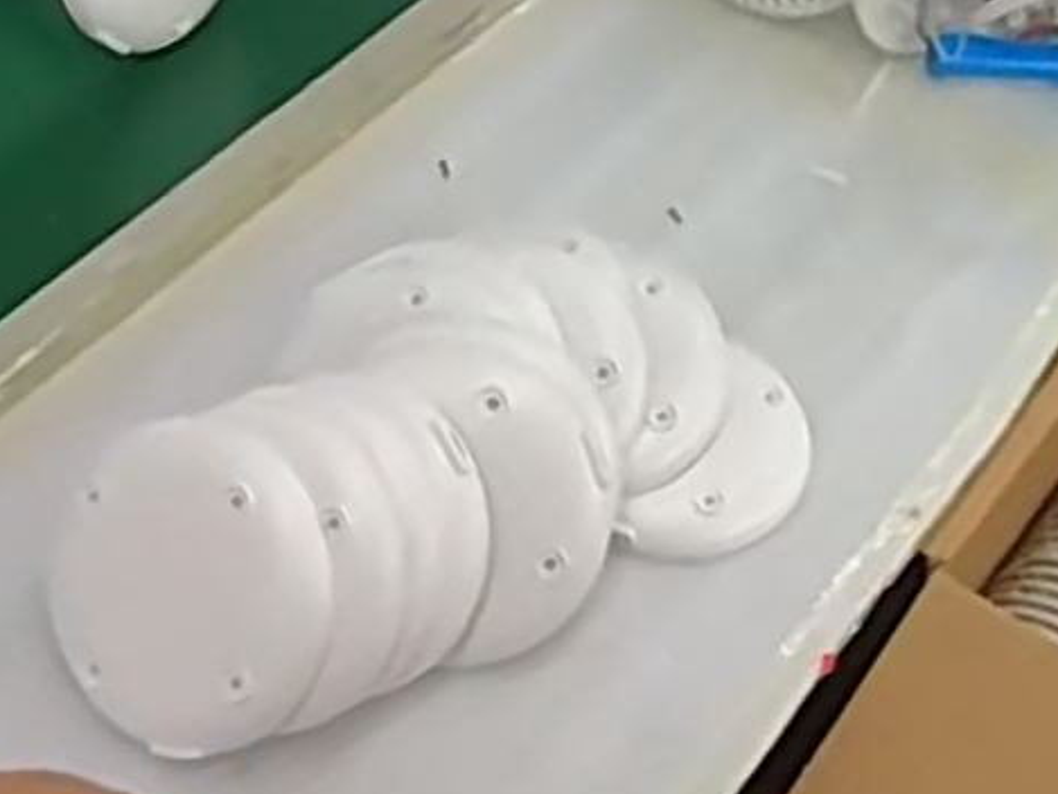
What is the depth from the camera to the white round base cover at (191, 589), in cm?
51.3
